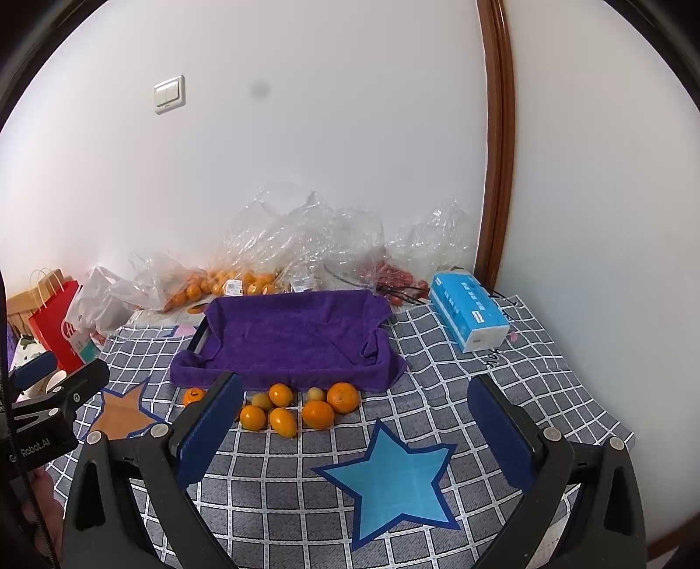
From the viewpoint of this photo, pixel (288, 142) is 0.512 meters away.
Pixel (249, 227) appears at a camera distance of 0.541 meters.
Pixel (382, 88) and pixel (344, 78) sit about 0.087 meters from each other.
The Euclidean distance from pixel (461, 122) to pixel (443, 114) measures 0.052 meters.
